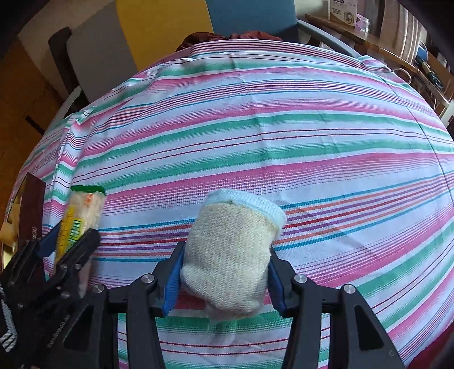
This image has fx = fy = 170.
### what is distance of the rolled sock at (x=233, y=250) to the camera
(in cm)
8.8

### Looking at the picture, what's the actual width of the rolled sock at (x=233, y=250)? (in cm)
4.8

